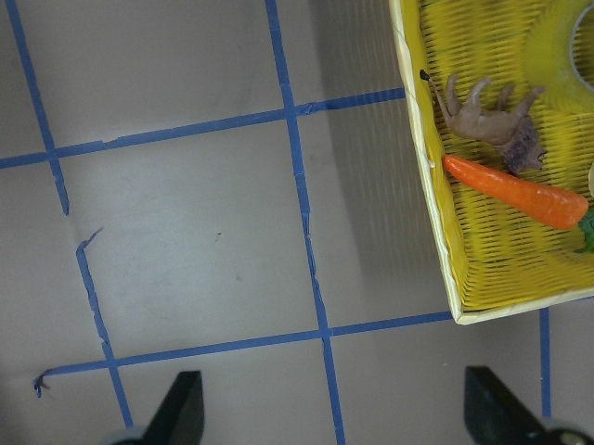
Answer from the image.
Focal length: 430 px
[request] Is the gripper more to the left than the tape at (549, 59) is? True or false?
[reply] True
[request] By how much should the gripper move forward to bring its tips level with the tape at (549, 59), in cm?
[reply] Still 22.0 cm.
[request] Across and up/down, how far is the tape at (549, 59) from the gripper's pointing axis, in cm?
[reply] It's 19.6 cm right and 17.4 cm up in the gripper's frame.
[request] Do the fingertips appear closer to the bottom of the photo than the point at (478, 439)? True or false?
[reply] False.
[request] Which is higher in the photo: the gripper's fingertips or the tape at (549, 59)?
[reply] In the photo, the tape at (549, 59) appears higher than the gripper's fingertips.
